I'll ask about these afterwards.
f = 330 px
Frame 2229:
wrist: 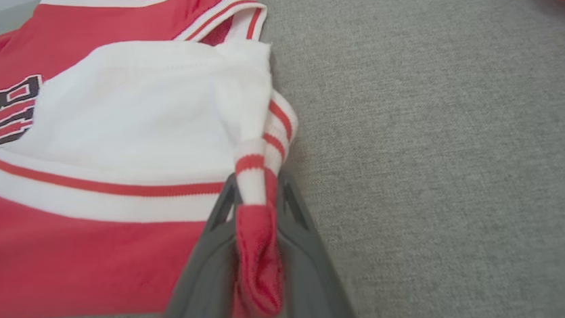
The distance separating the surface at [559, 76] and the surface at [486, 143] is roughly 0.052 m.
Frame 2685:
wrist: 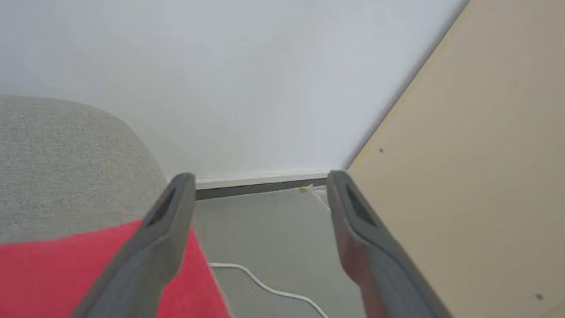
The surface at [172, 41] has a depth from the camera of 0.487 m.
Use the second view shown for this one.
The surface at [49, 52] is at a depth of 0.427 m.
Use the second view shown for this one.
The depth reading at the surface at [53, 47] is 0.428 m.
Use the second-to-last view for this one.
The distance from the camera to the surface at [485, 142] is 0.131 m.
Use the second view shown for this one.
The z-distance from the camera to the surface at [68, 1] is 0.405 m.
